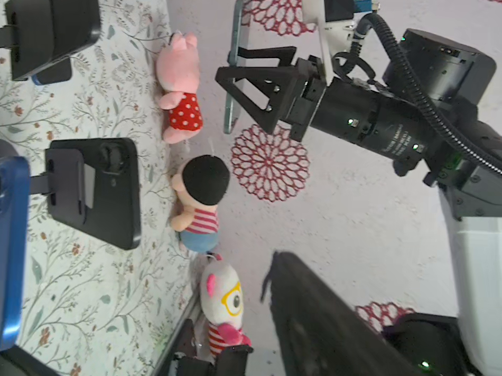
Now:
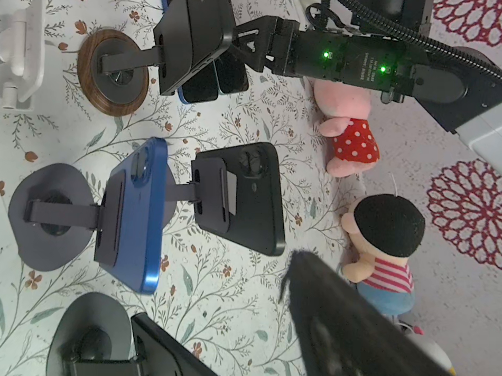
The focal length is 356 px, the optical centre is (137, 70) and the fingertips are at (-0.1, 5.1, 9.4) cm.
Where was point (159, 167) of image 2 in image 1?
[20, 192]
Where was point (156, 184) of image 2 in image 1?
[17, 213]
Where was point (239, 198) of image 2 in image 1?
[97, 192]
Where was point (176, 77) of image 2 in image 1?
[33, 65]
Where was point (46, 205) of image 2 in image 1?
out of view
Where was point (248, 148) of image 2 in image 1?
[108, 143]
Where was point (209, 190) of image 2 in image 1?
[64, 182]
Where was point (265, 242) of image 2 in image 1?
[123, 236]
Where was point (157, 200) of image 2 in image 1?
[18, 233]
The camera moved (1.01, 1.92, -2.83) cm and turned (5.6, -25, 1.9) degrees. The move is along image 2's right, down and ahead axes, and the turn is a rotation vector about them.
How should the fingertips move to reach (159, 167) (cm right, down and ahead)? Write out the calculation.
In image 1: (20, 192)
Lens distortion: small
With the camera's turn undone = (20, 192) rotated by (-5.6, 25, -1.9) degrees = (183, 228)
Shift in y = 228 − 167 = 61 px
Pixels from centre = 228 − 70 = 158 px
Depth = (focal length × move down − pixels from centre × move ahead) / shift = (356 × 1.92 − 158 × (-2.83)) / 61 = (683.52 − (-447.14)) / 61 = 1130.66 / 61 = 18.5 cm
Right of the camera ≈ 1.2 cm
Down from the camera ≈ 4.7 cm
From the fingertips = (right, down, depth) − fingertips = (1.2, 4.7, 18.5) − (-0.1, 5.1, 9.4) = (1.3, -0.4, 9.1) cm
Would closing now pinch that exact spot? no
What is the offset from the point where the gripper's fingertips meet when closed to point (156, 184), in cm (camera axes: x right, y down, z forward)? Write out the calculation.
In image 1: (17, 213)
Lens distortion: small
With the camera's turn undone = (17, 213) rotated by (-5.6, 25, -1.9) degrees = (181, 249)
Shift in y = 249 − 184 = 65 px
Pixels from centre = 249 − 70 = 179 px
Depth = (focal length × move down − pixels from centre × move ahead) / shift = (356 × 1.92 − 179 × (-2.83)) / 65 = (683.52 − (-506.57)) / 65 = 1190.09 / 65 = 18.3 cm
Right of the camera ≈ 1.0 cm
Down from the camera ≈ 5.5 cm
From the fingertips = (right, down, depth) − fingertips = (1.0, 5.5, 18.3) − (-0.1, 5.1, 9.4) = (1.1, 0.4, 8.9) cm
Would closing now pinch that exact spot? no
